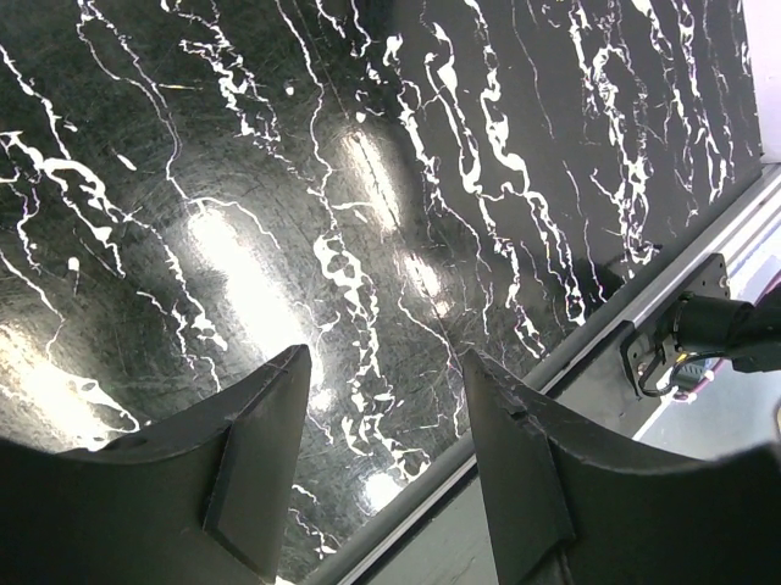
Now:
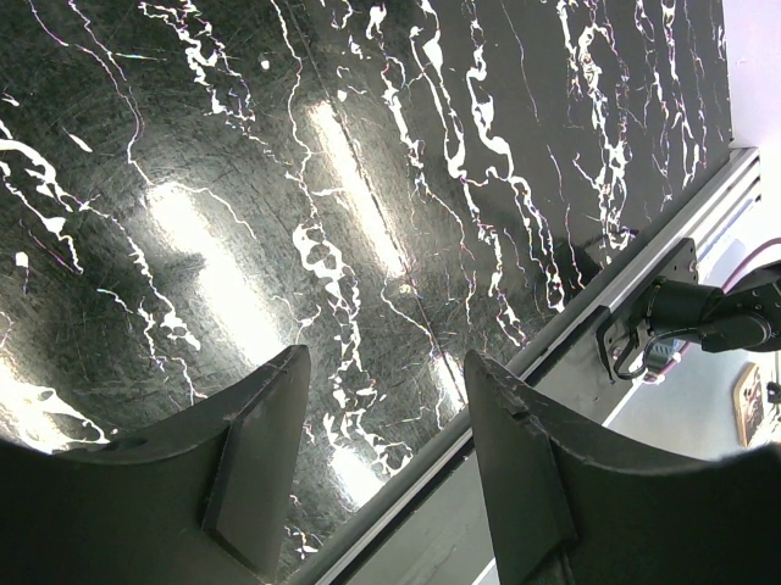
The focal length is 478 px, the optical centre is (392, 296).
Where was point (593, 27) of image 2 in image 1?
[608, 48]
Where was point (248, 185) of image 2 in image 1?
[273, 199]
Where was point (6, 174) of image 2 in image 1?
[64, 190]
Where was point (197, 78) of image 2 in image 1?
[228, 104]
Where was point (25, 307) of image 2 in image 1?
[74, 306]
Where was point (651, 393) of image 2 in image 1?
[682, 412]
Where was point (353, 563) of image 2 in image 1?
[371, 568]
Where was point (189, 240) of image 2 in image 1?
[219, 249]
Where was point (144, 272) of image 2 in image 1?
[178, 277]
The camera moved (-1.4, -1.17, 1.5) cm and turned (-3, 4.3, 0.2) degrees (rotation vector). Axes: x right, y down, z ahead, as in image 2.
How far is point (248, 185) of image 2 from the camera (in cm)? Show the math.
Same point in image 1: (273, 199)
Lens distortion: small
With the camera's turn undone = (273, 199) rotated by (3, -4.3, -0.2) degrees = (232, 171)
Shift in x = 232 - 248 = -16 px
Pixels from centre = 232 - 392 = -160 px
Depth = (focal length * move right - pixels from centre * move ahead) / shift = (478 * (-1.4) - (-160) * 1.5) / (-16) = (-669.2 - (-240)) / (-16) = -429.2 / (-16) = 26.8 cm
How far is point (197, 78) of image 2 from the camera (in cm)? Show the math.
Same point in image 1: (228, 104)
Lens distortion: small
With the camera's turn undone = (228, 104) rotated by (3, -4.3, -0.2) degrees = (182, 69)
Shift in x = 182 - 197 = -15 px
Pixels from centre = 182 - 392 = -210 px
Depth = (focal length * move right - pixels from centre * move ahead) / shift = (478 * (-1.4) - (-210) * 1.5) / (-15) = (-669.2 - (-315)) / (-15) = -354.2 / (-15) = 23.6 cm
